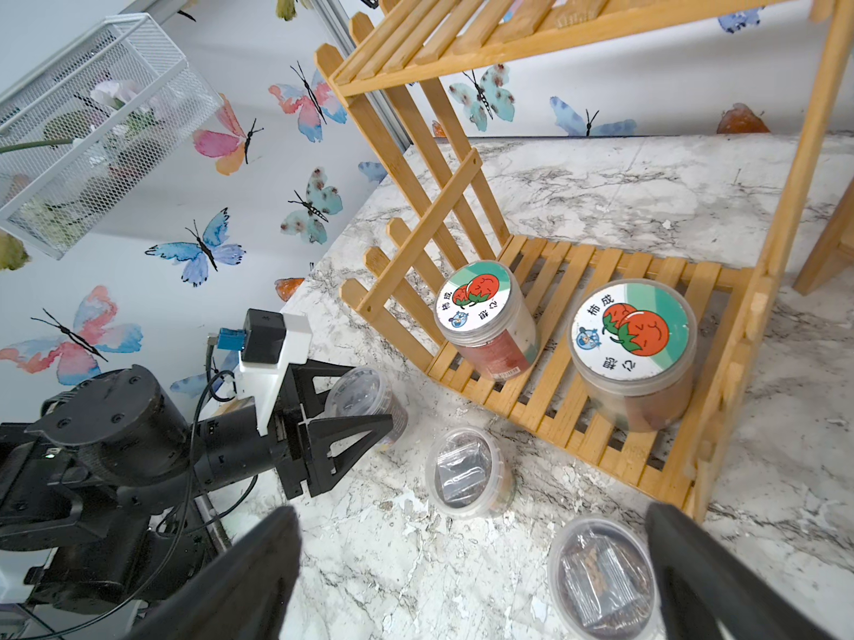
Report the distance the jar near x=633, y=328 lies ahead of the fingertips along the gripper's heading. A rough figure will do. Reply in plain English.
Projected onto the approach axis, the distance from the fingertips to the jar near x=633, y=328 comes to 17 centimetres.

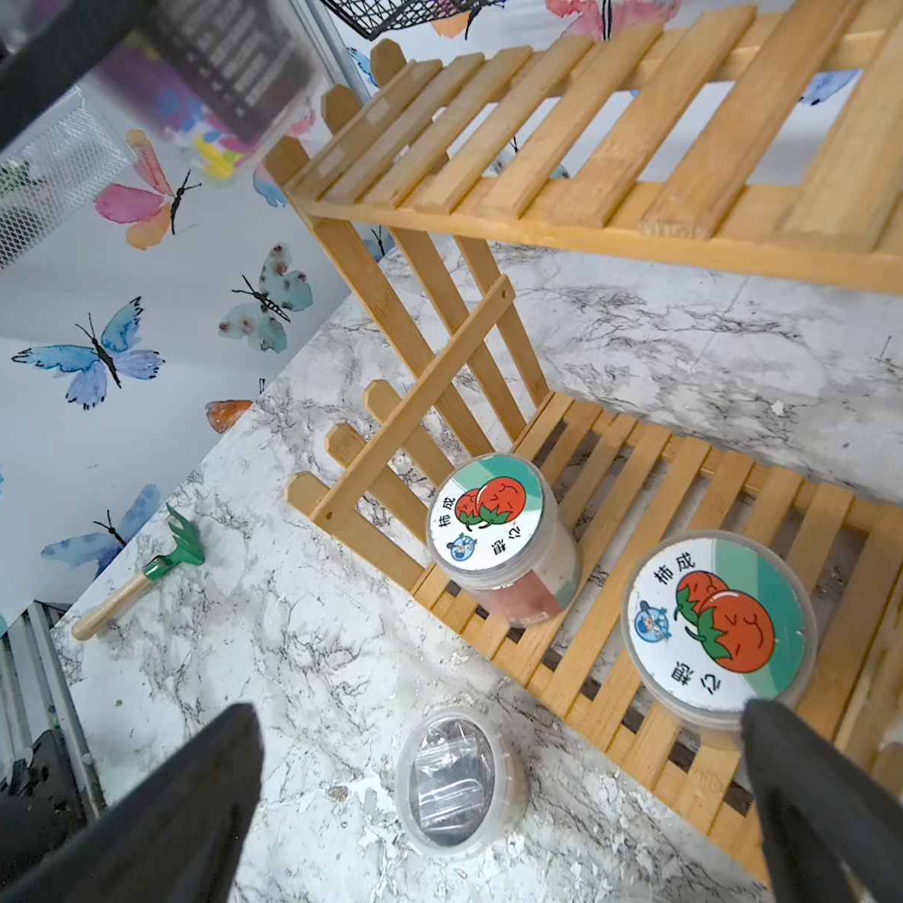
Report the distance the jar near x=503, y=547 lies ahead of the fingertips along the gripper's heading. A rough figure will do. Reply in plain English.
Projected onto the approach axis, the distance from the fingertips to the jar near x=503, y=547 comes to 18 centimetres.

